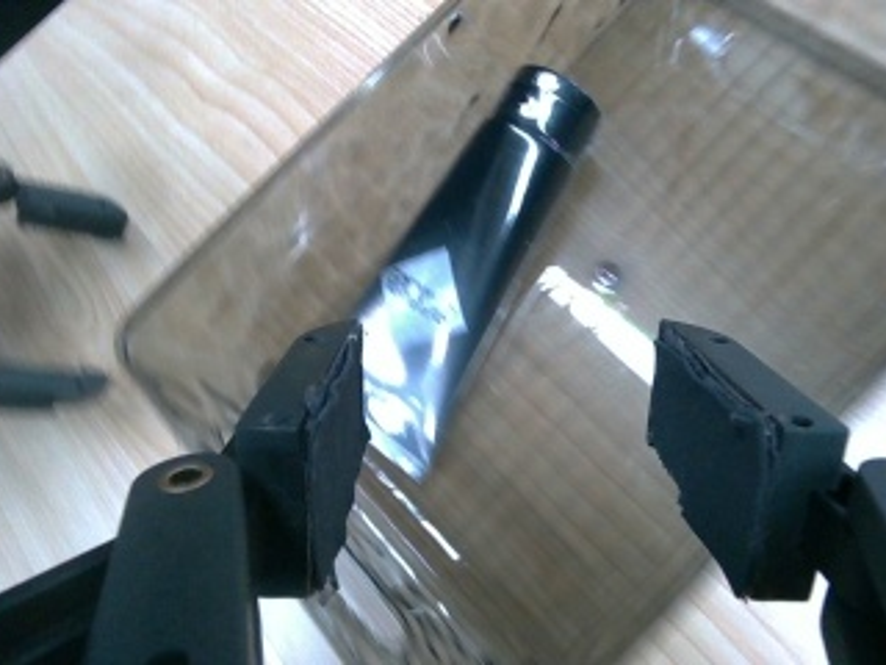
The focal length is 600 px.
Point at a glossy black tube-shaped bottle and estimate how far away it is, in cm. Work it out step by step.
Pixel: (430, 303)
Opposite edges: (406, 236), (505, 285)
Span in the image = √((505 − 406)² + (285 − 236)²) = 110 px
Physical span ≈ 4.0 cm
Depth = focal length × physical span ÷ span in the image = 600 × 4.0 ÷ 110 = 21.8 cm
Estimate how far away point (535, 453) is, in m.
0.216
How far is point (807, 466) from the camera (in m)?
0.068
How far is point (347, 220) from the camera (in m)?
0.239
